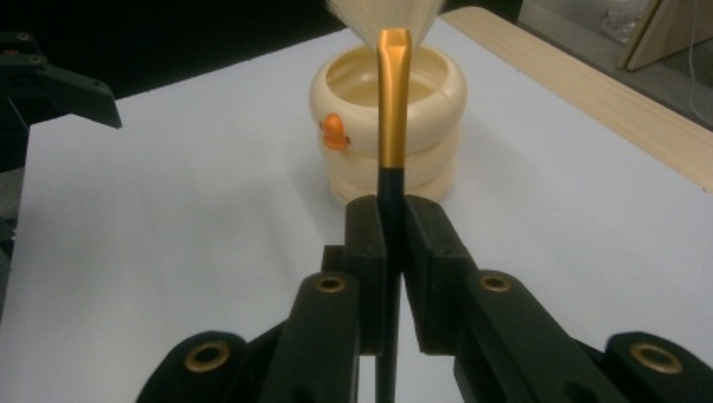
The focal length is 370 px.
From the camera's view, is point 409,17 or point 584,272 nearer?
point 409,17

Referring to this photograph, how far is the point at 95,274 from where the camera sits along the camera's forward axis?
0.894 ft

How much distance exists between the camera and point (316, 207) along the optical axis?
0.968 feet

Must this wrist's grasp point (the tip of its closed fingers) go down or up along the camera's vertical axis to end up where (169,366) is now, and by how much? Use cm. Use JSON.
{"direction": "down", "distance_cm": 1.8}

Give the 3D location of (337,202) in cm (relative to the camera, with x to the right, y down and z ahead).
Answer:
(-1.5, 0.1, 29.6)

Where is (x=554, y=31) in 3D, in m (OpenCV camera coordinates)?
(0.944, -0.812, 1.728)

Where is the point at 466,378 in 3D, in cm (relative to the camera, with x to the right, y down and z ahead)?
(2.1, 3.3, 6.8)

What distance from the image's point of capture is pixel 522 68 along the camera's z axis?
0.427m

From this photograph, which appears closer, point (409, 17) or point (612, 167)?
point (409, 17)

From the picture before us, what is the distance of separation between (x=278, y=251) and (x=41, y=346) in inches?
6.50

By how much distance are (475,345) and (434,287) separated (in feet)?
0.043

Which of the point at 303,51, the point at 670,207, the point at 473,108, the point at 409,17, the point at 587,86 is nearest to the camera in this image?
the point at 409,17

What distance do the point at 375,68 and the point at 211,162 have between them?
175 mm

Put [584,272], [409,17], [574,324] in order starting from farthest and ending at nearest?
[584,272], [574,324], [409,17]

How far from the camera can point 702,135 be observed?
1.090ft

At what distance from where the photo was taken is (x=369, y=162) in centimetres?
23.1

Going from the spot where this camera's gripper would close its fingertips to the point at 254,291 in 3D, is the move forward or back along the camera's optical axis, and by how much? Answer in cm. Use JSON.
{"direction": "forward", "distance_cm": 14.0}

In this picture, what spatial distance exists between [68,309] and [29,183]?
0.165 metres

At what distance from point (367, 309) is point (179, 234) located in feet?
0.852

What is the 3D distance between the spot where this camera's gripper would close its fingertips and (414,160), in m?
0.127

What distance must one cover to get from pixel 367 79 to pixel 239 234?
15.4 centimetres

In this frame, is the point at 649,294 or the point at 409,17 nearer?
the point at 409,17

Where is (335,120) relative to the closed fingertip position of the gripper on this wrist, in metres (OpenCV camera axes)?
(-0.021, -0.054, 0.102)

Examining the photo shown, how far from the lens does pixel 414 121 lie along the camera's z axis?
0.680ft

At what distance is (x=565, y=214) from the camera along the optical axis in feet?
0.885

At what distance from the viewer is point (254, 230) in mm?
285

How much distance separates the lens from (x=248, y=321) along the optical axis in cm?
23.9
